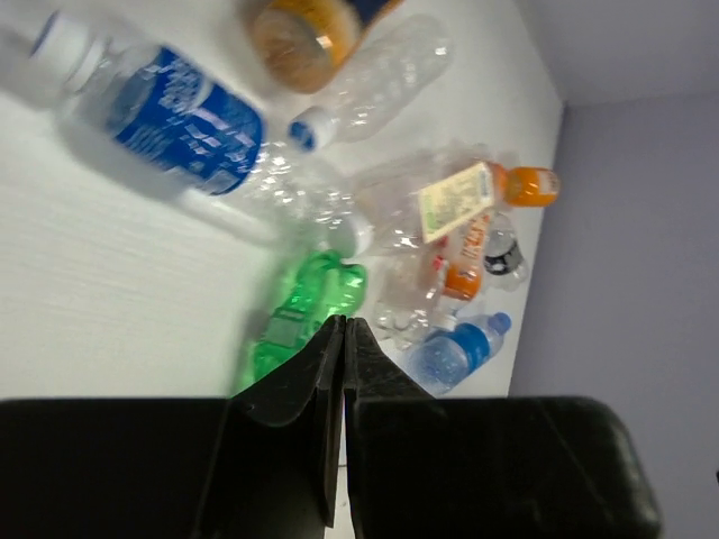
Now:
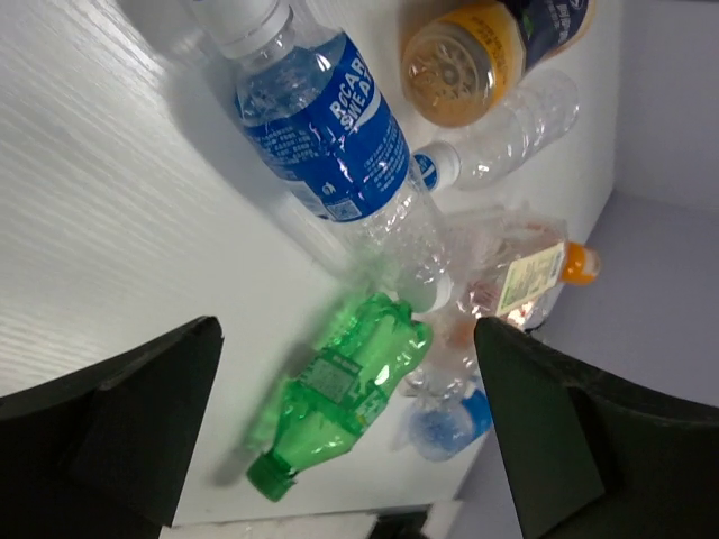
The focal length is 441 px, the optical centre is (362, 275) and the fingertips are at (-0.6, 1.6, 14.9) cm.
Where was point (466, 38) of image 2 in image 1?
[291, 14]
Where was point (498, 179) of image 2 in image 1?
[384, 124]
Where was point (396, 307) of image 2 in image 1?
[327, 257]
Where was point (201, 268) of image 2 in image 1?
[132, 264]
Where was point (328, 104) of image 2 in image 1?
[156, 101]
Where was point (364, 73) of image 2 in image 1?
[185, 70]
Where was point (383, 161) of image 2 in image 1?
[232, 130]
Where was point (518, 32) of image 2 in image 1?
out of view
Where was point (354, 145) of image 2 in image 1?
[196, 125]
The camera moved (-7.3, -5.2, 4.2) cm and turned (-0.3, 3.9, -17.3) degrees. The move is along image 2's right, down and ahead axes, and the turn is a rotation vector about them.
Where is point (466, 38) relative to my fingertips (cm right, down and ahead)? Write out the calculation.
Same point in image 1: (291, 14)
Lens distortion: small
Corrected for the turn = (291, 14) rotated by (0.3, -3.9, 17.3) degrees = (343, -5)
Parallax in x = 343 - 466 = -123 px
Pixels from centre = 343 - 362 = -19 px
Depth = (focal length × move right - pixels from centre × move ahead) / parallax = (441 × (-7.3) - (-19) × 4.2) / (-123) = (-3219.3 - (-79.8)) / (-123) = -3139.5 / (-123) = 25.5 cm
Right of the camera ≈ 6.1 cm
Down from the camera ≈ -13.9 cm
From the fingertips = (right, down, depth) - fingertips = (6.1, -13.9, 25.5) - (-0.6, 1.6, 14.9) = (6.7, -15.5, 10.6) cm
Between the fingers? no
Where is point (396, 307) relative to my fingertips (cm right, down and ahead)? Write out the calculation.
Same point in image 1: (327, 257)
Lens distortion: small
Corrected for the turn = (327, 257) rotated by (0.3, -3.9, 17.3) degrees = (304, 240)
Parallax in x = 304 - 396 = -92 px
Pixels from centre = 304 - 362 = -58 px
Depth = (focal length × move right - pixels from centre × move ahead) / parallax = (441 × (-7.3) - (-58) × 4.2) / (-92) = (-3219.3 - (-243.6)) / (-92) = -2975.7 / (-92) = 32.3 cm
Right of the camera = (x - centre x) × depth / focal length = (396 - 362) × 32.3 / 441 = 2.5 cm
Down from the camera = (y - centre y) × depth / focal length = (307 - 275) × 32.3 / 441 = 2.3 cm
From the fingertips = (right, down, depth) - fingertips = (2.5, 2.3, 32.3) - (-0.6, 1.6, 14.9) = (3.1, 0.7, 17.4) cm
Between the fingers? no
